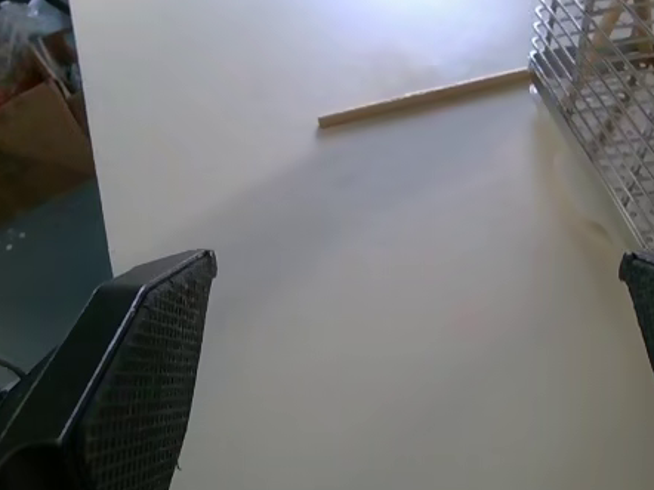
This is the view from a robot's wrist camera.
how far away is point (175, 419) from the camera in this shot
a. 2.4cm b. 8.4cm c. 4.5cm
b
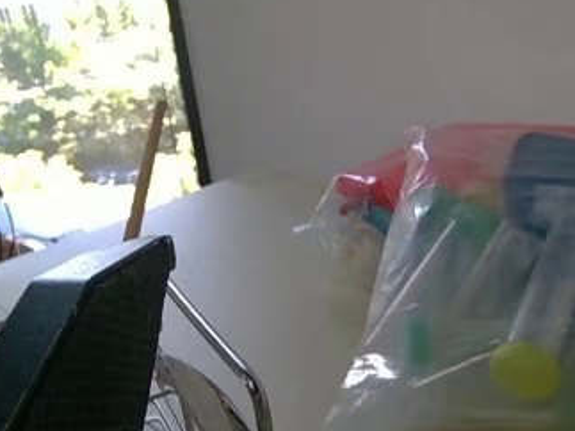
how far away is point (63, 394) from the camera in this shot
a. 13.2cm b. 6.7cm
b
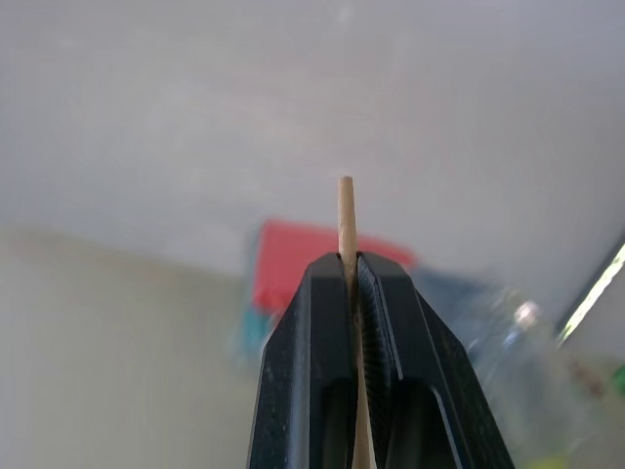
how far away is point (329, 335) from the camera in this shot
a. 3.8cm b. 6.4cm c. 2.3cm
b
